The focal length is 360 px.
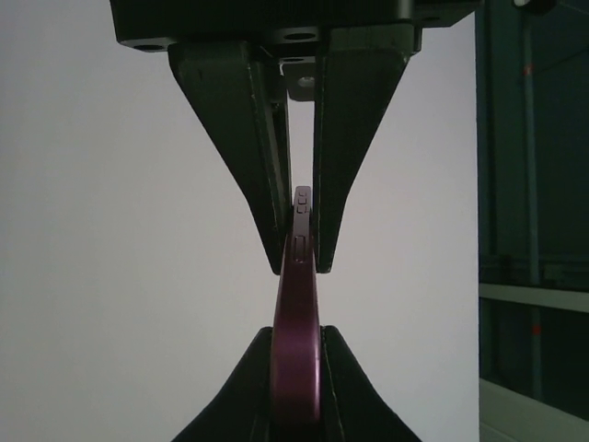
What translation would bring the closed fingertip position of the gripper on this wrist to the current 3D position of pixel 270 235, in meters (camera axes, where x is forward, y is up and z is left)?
(0.023, 0.028, 0.009)

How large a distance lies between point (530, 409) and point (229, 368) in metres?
1.165

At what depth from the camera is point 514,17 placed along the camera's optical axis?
2.585 meters

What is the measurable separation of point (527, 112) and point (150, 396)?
9.068 ft

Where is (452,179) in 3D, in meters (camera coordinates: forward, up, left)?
(0.726, 0.081, -0.319)

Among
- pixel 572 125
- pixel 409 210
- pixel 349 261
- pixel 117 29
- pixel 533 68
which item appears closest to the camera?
pixel 117 29

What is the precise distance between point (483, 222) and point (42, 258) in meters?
2.594

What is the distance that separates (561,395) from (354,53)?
235.9 cm

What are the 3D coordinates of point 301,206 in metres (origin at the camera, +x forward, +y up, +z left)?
(0.147, 0.005, -0.003)

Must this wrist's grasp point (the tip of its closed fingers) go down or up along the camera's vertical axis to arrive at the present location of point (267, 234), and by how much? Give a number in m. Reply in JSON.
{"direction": "up", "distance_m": 0.028}

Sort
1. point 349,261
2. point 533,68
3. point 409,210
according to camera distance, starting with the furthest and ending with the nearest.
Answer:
point 533,68, point 409,210, point 349,261

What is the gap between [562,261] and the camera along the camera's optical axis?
6.778 ft

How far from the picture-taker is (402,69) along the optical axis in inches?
3.29

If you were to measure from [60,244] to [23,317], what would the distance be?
4.10 inches

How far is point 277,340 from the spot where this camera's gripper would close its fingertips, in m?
0.024

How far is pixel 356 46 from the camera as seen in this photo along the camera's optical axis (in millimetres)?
80

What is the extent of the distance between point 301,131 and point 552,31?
268.3 centimetres

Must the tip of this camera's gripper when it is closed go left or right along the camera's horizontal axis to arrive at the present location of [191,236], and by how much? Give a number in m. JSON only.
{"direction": "left", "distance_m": 0.158}

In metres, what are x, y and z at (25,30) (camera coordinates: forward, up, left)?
(0.503, 0.265, 0.380)

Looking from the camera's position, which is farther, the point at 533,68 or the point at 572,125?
the point at 533,68

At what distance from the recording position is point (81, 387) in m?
0.489

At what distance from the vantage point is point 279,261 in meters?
0.125

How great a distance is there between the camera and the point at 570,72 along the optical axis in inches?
88.47

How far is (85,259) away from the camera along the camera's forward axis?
0.503 meters

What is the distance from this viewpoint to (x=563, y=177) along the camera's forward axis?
7.065ft

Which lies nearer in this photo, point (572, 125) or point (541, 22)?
point (572, 125)
